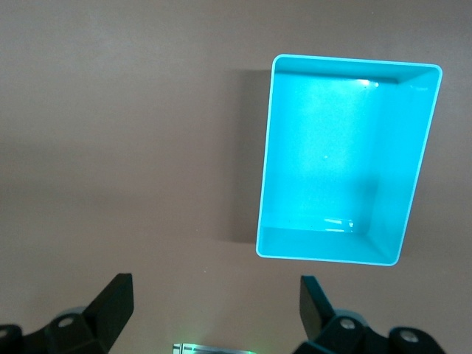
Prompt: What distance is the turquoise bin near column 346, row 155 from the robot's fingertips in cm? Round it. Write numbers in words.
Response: Forty-four centimetres

